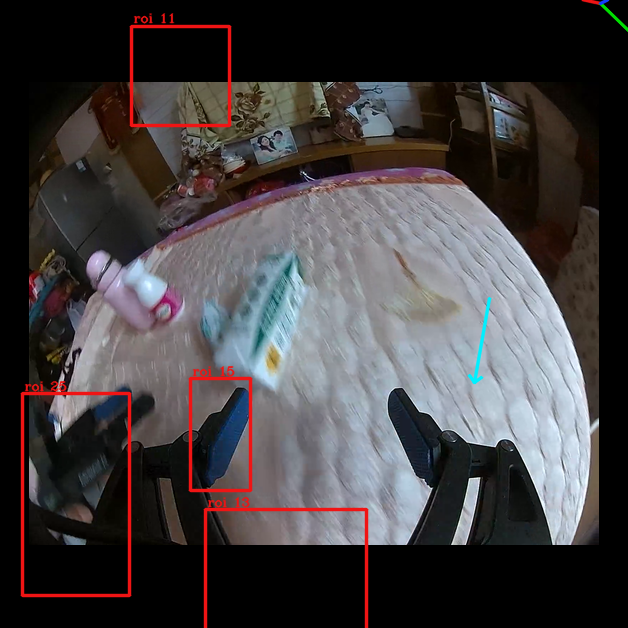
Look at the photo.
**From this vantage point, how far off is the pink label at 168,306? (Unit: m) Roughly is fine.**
0.26

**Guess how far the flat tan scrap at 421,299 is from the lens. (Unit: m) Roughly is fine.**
0.19

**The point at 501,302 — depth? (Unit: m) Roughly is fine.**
0.16

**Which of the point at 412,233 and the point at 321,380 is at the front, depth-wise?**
point at 321,380

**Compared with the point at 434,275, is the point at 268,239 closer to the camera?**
no

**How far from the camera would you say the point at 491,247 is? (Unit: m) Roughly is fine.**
0.20

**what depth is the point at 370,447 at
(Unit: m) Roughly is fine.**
0.14

